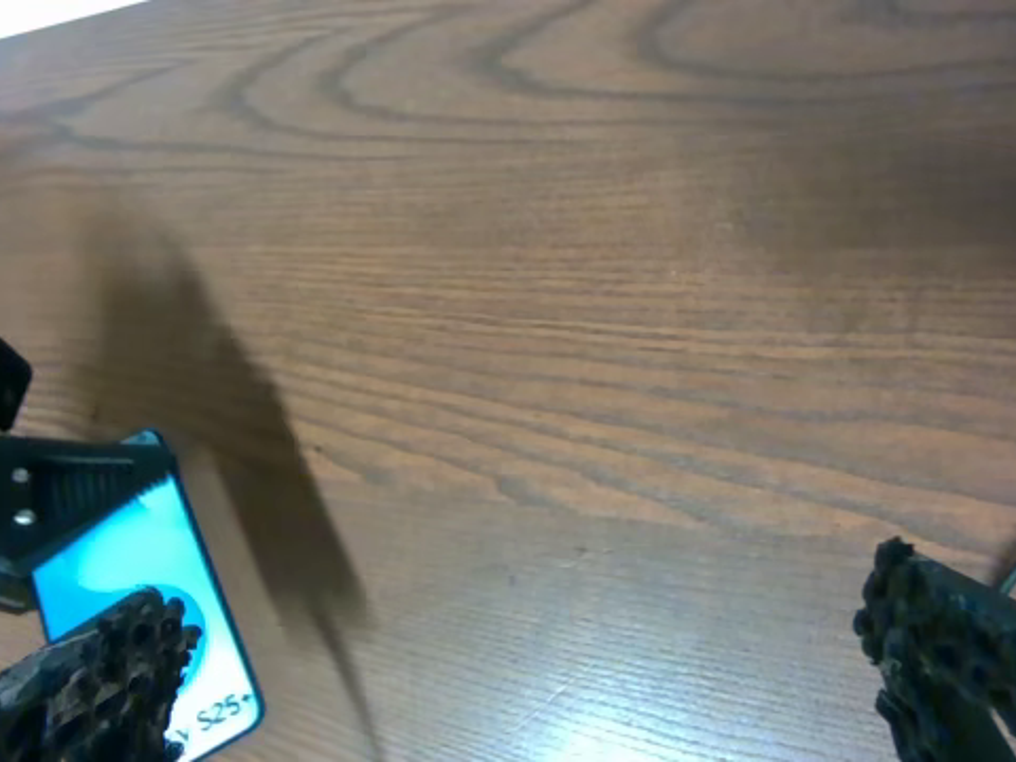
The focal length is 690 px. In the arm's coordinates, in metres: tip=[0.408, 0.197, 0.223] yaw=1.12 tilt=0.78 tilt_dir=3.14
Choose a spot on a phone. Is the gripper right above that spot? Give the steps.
Phone: at (142, 549)
Going straight down, the gripper lands at: (703, 584)
Gap right in the image ≈ -0.251 m
Gap up in the image ≈ 0.013 m
Image right, in the arm's axes = (cos(yaw), sin(yaw)) = (cos(1.12), sin(1.12)) = (0.436, 0.900)
Image up, in the arm's axes = (-sin(yaw), cos(yaw)) = (-0.900, 0.436)
Move = gap right · image right + gap up · image up = -0.251 · (0.436, 0.900) + 0.013 · (-0.900, 0.436) = (-0.121, -0.220) m
Target = tip + move = (0.408, 0.197) + (-0.121, -0.220) = (0.287, -0.023) m
Length of the move = √((-0.121)² + (-0.220)²) = 0.251 m
Lined up (within 0.02 m)? 0.251 ≥ 0.02, so no
